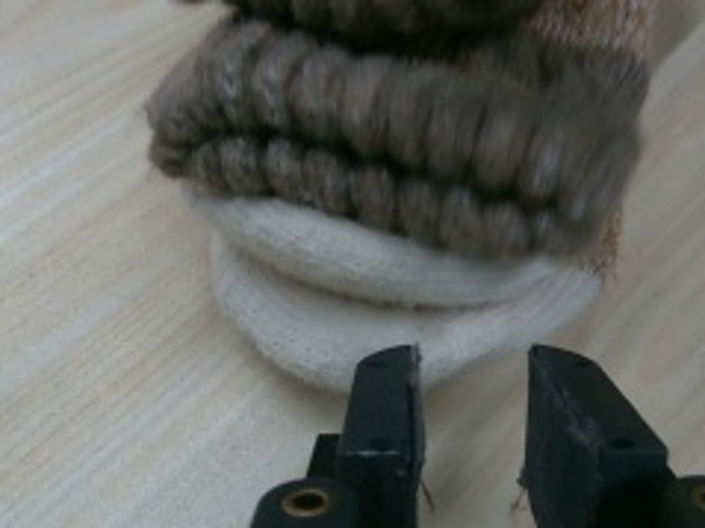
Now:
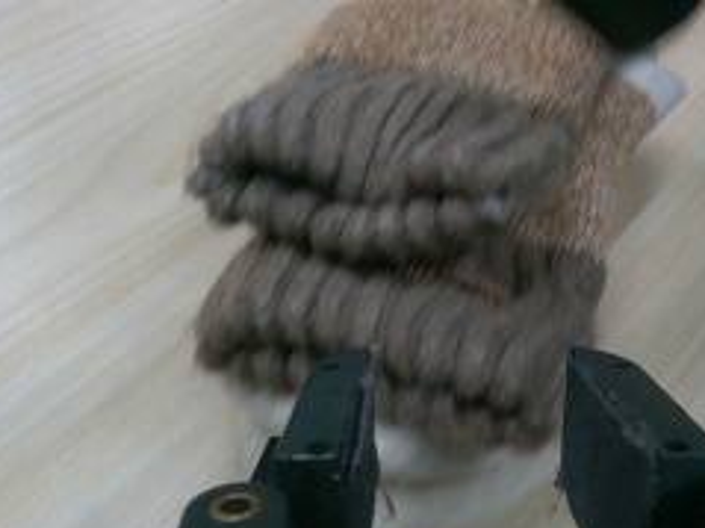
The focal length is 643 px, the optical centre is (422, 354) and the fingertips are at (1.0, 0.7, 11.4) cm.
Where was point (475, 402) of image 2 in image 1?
[501, 194]
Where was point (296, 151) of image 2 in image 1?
out of view
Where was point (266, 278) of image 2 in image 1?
[237, 46]
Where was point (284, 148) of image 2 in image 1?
out of view
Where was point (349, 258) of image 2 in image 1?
[341, 25]
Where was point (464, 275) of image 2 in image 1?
[481, 69]
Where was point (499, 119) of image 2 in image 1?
out of view
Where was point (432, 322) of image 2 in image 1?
[446, 96]
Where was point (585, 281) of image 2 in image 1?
[625, 82]
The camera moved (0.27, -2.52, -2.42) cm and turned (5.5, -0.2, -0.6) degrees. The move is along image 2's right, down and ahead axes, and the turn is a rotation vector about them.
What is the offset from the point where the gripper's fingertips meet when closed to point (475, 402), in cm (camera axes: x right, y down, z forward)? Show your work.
Same point in image 1: (501, 194)
Lens distortion: small
With the camera's turn undone = (501, 194) rotated by (-5.5, 0.2, 0.6) degrees = (503, 259)
Disparity in y = 259 − 402 = -143 px
Pixels from centre = 259 − 354 = -95 px
Depth = (focal length × move down − pixels from centre × move ahead) ÷ disparity = (643 × (-2.52) − (-95) × (-2.42)) ÷ (-143) = (-1620.36 − 229.9) ÷ (-143) = -1850.26 ÷ (-143) = 12.9 cm
Right of the camera = (x − centre x) × depth ÷ focal length = (475 − 422) × 12.9 ÷ 643 = 1.1 cm
Down from the camera = (y − centre y) × depth ÷ focal length = (402 − 354) × 12.9 ÷ 643 = 1.0 cm
From the fingertips = (right, down, depth) − fingertips = (1.1, 1.0, 12.9) − (1.0, 0.7, 11.4) = (0.1, 0.3, 1.5) cm
Between the fingers? maybe
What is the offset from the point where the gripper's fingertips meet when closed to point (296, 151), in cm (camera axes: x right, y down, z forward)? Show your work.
Same point in image 1: out of view, so can't triangulate
Depth by eye ≈ 13.6 cm
Right of the camera = (x − centre x) × depth ÷ focal length = (296 − 422) × 13.6 ÷ 643 = -2.7 cm
Down from the camera = (y − centre y) × depth ÷ focal length = (151 − 354) × 13.6 ÷ 643 = -4.3 cm
From the fingertips = (right, down, depth) − fingertips = (-2.7, -4.3, 13.6) − (1.0, 0.7, 11.4) = (-3.7, -5.0, 2.2) cm
Between the fingers? no
